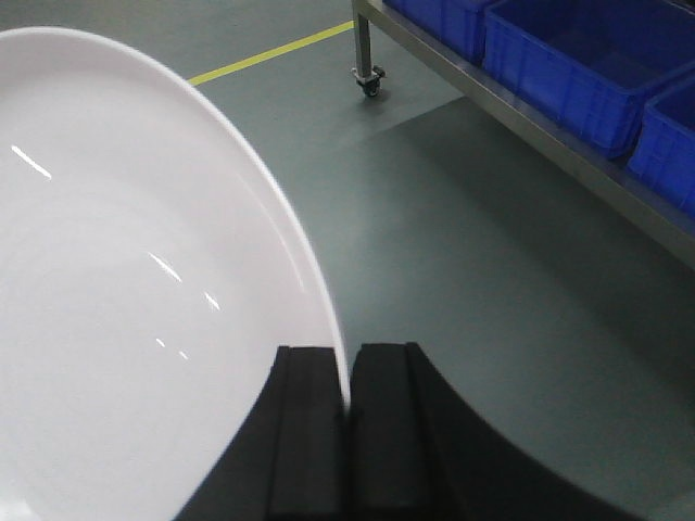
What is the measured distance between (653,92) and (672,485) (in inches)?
29.16

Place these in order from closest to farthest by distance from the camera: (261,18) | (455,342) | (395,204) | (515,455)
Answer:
(515,455), (455,342), (395,204), (261,18)

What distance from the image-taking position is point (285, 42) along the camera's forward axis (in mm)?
2292

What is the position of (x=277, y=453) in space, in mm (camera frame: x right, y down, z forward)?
(-11, 32, 83)

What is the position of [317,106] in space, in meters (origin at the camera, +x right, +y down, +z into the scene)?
(-0.104, -0.502, 1.962)

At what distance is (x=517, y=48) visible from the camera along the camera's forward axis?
1157 mm

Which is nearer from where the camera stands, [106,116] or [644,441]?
[106,116]

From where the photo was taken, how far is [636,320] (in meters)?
1.259

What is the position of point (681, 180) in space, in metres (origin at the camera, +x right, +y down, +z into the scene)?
(0.572, -0.108, 0.923)

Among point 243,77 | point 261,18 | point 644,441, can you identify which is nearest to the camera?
point 644,441

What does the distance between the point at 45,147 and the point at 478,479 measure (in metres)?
0.150

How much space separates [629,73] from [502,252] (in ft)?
1.691

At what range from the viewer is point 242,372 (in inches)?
5.88

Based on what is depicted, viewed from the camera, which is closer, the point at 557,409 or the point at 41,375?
the point at 41,375

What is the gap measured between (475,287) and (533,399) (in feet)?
1.039

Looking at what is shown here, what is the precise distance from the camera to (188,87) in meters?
0.125

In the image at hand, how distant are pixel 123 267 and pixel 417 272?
1.294 metres

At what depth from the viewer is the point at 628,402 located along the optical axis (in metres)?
1.144

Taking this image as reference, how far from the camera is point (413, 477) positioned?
0.082 m

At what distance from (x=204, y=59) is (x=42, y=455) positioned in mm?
2321

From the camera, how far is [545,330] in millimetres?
1272

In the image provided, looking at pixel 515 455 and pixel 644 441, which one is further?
pixel 644 441

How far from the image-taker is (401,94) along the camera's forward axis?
6.435ft
